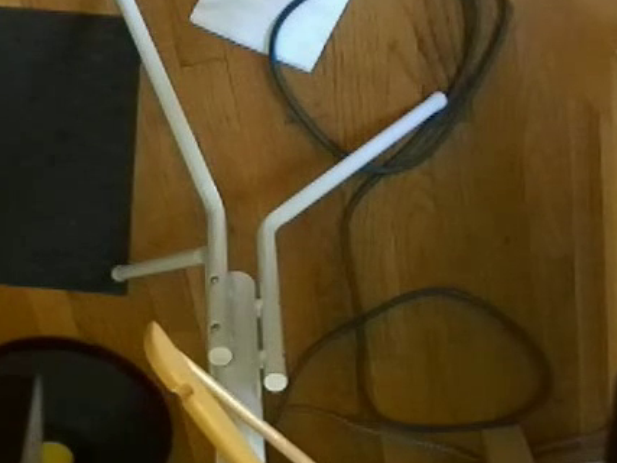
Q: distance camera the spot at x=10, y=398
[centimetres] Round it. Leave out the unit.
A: 14
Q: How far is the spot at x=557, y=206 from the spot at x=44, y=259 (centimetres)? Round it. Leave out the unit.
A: 67
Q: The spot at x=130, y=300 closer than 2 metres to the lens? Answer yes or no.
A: Yes.
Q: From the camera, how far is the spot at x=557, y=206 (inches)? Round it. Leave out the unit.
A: 56
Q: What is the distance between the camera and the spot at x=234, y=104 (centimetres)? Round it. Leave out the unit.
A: 133
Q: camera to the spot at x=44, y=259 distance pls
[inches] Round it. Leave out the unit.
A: 55
